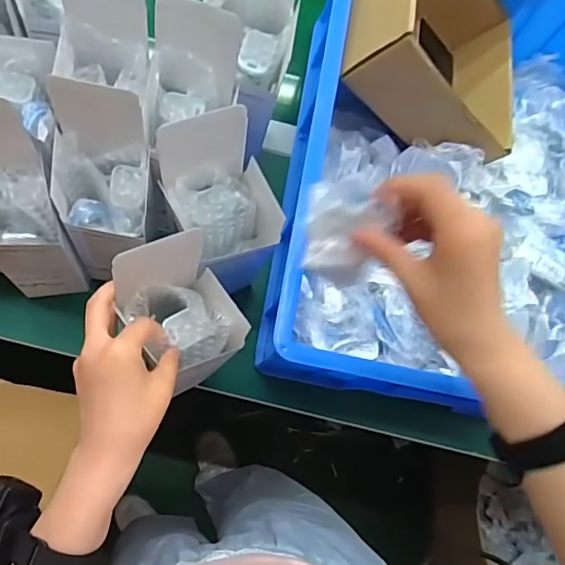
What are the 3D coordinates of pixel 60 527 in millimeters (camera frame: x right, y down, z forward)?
(-148, 163, 304)

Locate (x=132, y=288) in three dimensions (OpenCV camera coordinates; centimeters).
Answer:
(-11.7, 0.6, 38.4)

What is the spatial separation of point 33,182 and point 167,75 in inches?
5.81

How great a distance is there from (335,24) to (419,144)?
14.1cm

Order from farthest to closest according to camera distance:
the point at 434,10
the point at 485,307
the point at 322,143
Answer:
the point at 434,10 → the point at 322,143 → the point at 485,307

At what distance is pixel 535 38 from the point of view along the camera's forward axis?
0.693 meters

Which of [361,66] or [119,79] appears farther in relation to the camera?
[361,66]

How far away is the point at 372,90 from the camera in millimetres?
548

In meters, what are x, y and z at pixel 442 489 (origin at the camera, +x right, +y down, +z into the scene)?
(0.325, 0.437, 1.075)

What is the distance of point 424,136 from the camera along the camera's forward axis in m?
0.580

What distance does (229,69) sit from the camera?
17.71 inches

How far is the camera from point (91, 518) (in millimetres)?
311

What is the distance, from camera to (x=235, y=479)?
961 mm

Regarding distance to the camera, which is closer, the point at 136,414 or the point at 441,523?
the point at 136,414

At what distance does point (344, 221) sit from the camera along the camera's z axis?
13.98 inches

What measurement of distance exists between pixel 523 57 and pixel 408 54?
0.909 feet

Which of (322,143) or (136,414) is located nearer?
(136,414)

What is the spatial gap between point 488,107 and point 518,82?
0.091 meters

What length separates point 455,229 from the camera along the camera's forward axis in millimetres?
313

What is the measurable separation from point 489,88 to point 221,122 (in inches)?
15.15

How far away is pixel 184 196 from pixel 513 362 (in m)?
0.267

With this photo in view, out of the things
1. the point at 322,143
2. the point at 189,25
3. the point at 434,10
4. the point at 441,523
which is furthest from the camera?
the point at 441,523

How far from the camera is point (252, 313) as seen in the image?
610 millimetres
